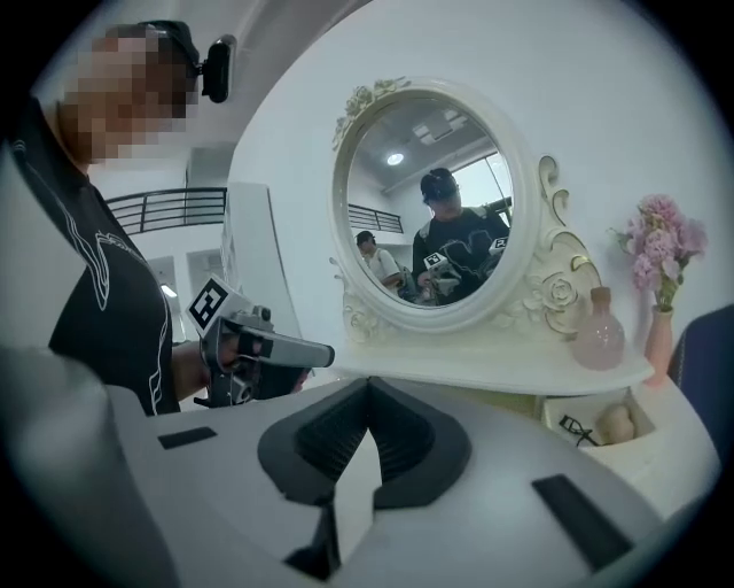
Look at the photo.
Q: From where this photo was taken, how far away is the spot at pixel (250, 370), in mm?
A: ~186 mm
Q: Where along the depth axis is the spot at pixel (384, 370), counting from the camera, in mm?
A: ~376 mm
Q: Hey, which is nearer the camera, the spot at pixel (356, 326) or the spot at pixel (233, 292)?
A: The spot at pixel (233, 292)
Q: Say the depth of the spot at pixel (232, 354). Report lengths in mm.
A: ~170 mm
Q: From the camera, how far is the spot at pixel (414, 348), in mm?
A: ~441 mm
